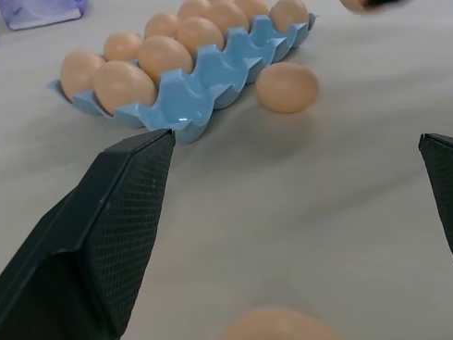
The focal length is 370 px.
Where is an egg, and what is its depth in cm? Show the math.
Position in the image: (120, 85)
Endpoints: (95, 91), (150, 79)
Span in the image = √((150 − 95)² + (91 − 79)²) = 56 px
Actual span ≈ 3.9 cm
Distance = focal length × actual span ÷ span in the image = 370 × 3.9 ÷ 56 = 25.8 cm
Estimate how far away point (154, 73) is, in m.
0.280
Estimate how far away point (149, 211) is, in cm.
8.2
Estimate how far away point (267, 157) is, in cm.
24.2
